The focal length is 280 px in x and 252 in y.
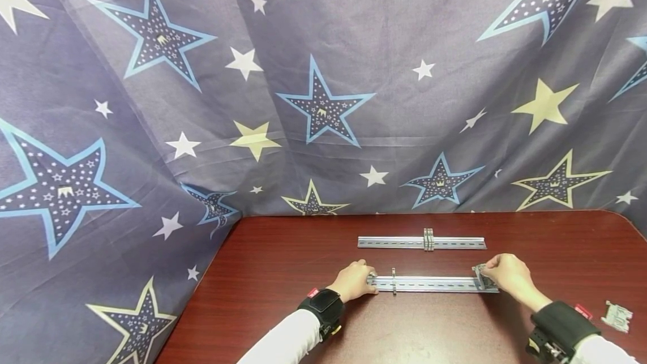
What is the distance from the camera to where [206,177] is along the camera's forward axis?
68.5 centimetres

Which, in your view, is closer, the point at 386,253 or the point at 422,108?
the point at 422,108

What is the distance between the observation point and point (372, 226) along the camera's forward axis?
73.0 centimetres

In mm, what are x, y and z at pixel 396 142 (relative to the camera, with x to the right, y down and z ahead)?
(142, -85, 524)

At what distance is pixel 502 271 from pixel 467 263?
15.6 cm

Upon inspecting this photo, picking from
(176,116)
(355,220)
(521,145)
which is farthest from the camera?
(355,220)

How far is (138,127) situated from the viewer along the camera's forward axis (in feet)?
1.89

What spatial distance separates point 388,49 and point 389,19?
44 mm

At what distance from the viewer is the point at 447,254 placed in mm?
613

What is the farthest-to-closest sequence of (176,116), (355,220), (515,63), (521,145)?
(355,220) > (176,116) > (521,145) > (515,63)

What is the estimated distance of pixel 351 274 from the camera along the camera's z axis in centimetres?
51.7

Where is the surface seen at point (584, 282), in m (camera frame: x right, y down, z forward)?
(0.509, 0.219, 0.492)

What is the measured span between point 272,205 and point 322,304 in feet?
1.37

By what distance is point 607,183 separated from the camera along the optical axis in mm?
549

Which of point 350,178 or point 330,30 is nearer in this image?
point 330,30

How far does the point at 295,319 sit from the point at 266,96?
17.76 inches

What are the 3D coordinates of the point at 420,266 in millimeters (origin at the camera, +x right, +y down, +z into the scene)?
(217, 209, 601)

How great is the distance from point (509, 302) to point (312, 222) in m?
0.50

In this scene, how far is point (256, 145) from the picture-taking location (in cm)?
64.8

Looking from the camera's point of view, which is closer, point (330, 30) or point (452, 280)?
point (330, 30)

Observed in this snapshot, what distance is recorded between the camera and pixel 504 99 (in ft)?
1.56

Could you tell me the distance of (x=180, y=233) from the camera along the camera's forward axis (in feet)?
2.00

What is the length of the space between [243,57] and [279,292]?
0.53 metres
